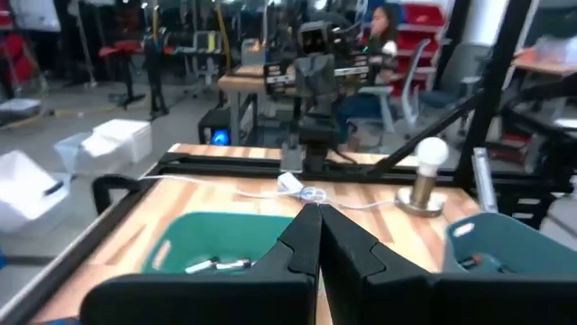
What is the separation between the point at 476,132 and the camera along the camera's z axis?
2.084ft

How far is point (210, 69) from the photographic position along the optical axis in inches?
136.57

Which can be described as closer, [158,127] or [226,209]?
[226,209]

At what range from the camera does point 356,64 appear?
485mm

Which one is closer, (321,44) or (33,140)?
(321,44)

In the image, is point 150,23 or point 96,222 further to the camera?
point 150,23

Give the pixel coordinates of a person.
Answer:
[379, 36]

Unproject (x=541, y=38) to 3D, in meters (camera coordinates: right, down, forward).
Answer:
(2.038, -1.037, 2.358)

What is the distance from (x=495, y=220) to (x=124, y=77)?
4.074 metres

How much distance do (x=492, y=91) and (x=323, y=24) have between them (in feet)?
1.234

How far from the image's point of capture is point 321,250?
0.279 ft

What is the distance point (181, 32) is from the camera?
3.347 meters

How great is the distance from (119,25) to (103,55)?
0.401m

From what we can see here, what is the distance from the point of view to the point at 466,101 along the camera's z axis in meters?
0.605

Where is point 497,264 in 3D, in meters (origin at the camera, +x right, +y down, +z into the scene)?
(0.325, 0.156, 0.456)

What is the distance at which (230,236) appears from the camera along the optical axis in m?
0.449

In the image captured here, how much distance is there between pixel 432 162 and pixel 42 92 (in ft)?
14.779

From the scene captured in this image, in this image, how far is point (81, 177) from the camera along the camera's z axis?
2203 millimetres
